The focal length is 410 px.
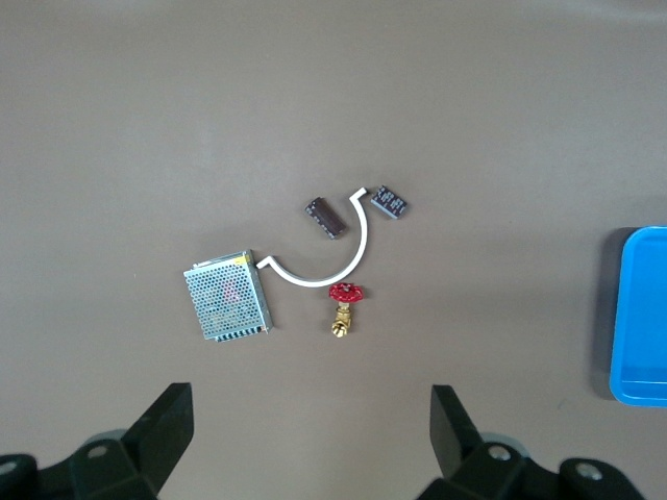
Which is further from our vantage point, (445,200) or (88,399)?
(88,399)

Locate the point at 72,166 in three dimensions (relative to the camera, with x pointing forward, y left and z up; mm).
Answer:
(631, 417, 139)

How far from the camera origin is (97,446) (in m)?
0.109

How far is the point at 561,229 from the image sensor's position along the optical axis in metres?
0.590

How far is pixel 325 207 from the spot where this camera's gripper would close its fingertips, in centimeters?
44.9

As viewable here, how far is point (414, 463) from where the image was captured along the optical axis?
65.5cm

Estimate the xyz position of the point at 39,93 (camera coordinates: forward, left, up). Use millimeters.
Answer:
(620, 461, 250)

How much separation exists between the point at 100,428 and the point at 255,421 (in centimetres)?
27.5

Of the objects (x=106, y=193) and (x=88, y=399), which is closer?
(x=106, y=193)

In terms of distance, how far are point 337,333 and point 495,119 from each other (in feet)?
1.268

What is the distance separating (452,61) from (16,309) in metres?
0.799

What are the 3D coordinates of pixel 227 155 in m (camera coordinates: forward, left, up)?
(0.611, 0.165, 0.150)

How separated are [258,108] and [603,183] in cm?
51.4

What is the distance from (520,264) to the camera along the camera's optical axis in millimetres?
601

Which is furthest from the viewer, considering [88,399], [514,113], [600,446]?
[88,399]

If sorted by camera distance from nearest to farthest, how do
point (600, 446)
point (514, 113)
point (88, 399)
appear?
1. point (514, 113)
2. point (600, 446)
3. point (88, 399)

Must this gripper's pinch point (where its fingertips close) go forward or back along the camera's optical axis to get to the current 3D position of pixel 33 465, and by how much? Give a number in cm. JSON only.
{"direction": "back", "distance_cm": 5.4}

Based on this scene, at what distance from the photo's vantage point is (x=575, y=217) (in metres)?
0.586

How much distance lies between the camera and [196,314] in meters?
0.649

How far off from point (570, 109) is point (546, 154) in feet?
0.225

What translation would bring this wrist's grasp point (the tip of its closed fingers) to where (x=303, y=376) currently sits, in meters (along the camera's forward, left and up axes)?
(0.486, 0.043, -0.135)

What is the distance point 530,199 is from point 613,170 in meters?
0.120

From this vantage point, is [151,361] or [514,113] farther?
[151,361]

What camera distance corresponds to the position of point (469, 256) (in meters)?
0.605

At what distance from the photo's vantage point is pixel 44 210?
64.4cm

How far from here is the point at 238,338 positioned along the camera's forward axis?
64.8 centimetres

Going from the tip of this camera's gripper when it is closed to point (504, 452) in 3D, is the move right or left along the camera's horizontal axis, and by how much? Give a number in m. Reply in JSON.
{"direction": "right", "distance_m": 0.053}
